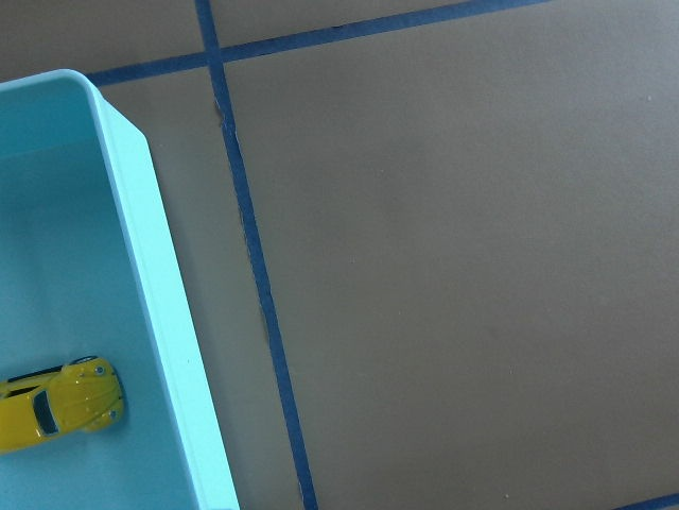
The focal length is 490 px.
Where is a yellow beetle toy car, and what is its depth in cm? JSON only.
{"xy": [57, 401], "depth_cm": 32.3}
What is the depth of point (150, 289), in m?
0.27
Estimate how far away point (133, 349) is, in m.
0.35
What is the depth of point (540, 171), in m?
0.37
